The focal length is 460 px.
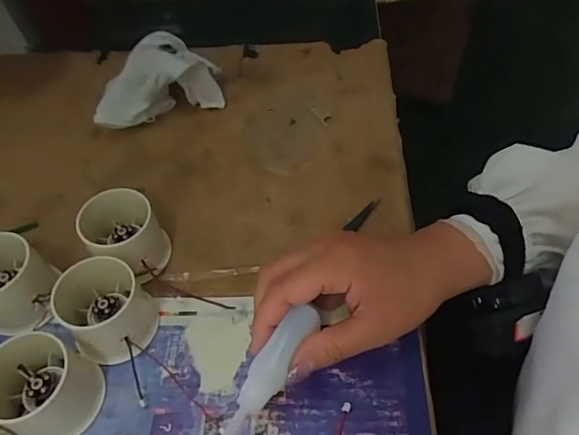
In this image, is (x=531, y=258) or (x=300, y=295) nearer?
(x=300, y=295)

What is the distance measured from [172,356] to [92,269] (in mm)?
78

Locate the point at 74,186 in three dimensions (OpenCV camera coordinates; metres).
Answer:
(-0.191, -0.028, 0.410)

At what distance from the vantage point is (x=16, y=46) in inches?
21.64

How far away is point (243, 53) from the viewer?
501mm

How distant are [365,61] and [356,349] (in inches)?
12.55

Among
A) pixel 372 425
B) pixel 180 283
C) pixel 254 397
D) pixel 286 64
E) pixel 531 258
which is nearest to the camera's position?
pixel 254 397

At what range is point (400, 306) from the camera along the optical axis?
270mm

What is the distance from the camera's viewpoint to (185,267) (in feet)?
1.14

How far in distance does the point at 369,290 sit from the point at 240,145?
0.21m

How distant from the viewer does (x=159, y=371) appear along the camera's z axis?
30.5cm

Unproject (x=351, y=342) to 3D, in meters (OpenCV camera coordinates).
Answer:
(0.036, 0.071, 0.263)

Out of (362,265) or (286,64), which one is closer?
(362,265)

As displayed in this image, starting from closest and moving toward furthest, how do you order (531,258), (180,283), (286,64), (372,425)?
1. (372,425)
2. (531,258)
3. (180,283)
4. (286,64)

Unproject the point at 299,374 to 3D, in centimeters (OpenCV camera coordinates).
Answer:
(0.5, 8.8, 25.8)

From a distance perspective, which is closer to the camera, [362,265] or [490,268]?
[362,265]

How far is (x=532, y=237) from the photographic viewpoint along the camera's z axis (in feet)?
1.01

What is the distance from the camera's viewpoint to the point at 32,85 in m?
0.48

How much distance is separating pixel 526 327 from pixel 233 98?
33.0 cm

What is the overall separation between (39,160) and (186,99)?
0.15 meters

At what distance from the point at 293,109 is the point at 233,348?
0.23 meters

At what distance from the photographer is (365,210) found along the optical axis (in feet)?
1.20

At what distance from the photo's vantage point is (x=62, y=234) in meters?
0.38
